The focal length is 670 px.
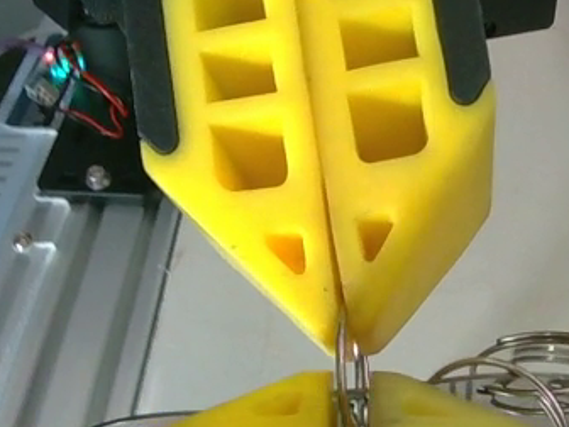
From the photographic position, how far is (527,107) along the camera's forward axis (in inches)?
15.95

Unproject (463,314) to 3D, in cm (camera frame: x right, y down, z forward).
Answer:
(8.8, 5.0, 32.6)

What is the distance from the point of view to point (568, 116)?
39.9 cm

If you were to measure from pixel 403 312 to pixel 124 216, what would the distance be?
0.296m

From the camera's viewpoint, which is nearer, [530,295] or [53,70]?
[530,295]

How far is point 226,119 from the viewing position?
0.094m

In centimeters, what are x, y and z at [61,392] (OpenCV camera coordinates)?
(-10.0, 8.0, 31.7)

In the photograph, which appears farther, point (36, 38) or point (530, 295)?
point (36, 38)

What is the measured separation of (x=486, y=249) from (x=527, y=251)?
0.021 m

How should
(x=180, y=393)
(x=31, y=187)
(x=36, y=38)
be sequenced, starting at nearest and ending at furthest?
(x=180, y=393)
(x=31, y=187)
(x=36, y=38)

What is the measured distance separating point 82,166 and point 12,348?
4.12 inches

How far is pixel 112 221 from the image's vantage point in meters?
0.372

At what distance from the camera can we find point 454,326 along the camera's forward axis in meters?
0.323

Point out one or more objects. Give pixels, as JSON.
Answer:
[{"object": "keyring", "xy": [348, 385]}]

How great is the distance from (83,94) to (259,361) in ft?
0.651

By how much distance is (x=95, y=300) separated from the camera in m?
0.344

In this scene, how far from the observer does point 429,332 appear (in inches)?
12.67

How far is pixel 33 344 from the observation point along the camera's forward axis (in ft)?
1.087
